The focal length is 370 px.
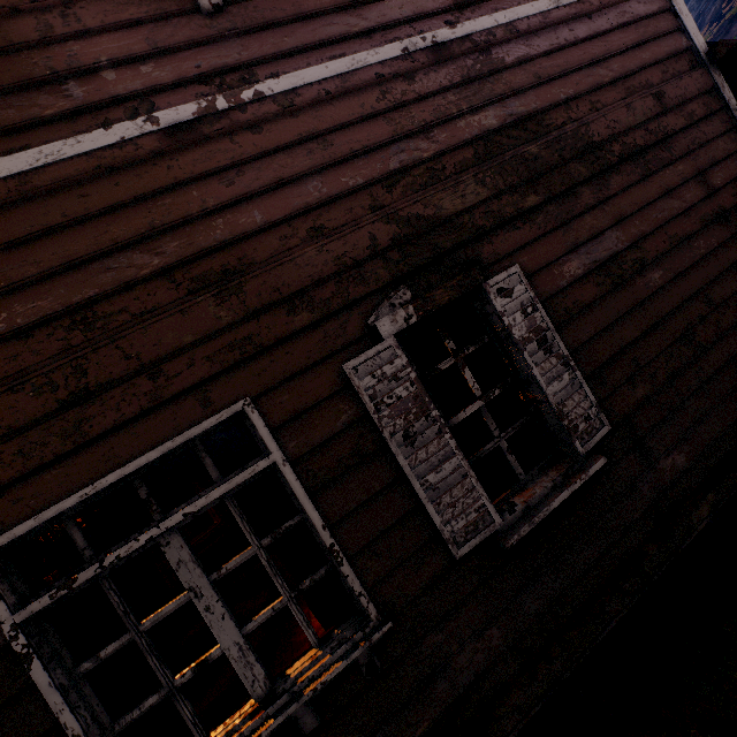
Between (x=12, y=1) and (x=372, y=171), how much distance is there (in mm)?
2150

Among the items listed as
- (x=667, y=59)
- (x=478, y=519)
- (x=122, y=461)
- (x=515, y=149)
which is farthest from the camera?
(x=667, y=59)

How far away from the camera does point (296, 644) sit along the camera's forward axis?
154 inches

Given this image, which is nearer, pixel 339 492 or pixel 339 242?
pixel 339 492

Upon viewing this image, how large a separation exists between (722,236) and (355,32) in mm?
3564

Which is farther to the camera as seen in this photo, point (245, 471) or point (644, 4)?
point (644, 4)

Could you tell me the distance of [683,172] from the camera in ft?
10.8

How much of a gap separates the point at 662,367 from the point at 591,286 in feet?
2.93

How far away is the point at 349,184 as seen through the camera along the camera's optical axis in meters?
2.42

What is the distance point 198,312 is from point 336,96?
5.74ft

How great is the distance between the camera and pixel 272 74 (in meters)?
2.38

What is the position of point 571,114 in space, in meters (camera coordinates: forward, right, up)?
(3.05, 1.68, 2.10)

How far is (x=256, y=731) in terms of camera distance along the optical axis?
1830mm

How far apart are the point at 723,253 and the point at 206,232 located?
14.1 ft

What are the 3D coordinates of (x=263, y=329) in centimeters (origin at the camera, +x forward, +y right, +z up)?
(216, -62, 23)

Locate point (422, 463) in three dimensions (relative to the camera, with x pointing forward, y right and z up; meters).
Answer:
(2.25, 0.33, -0.58)

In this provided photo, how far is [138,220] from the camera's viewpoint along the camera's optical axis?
2059 millimetres

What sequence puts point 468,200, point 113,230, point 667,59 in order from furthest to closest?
point 667,59, point 468,200, point 113,230

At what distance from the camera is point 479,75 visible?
2.82 m

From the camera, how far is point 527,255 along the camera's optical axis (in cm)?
274

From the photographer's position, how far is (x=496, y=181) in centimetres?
273

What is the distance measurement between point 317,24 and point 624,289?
298cm

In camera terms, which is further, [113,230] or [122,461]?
[113,230]
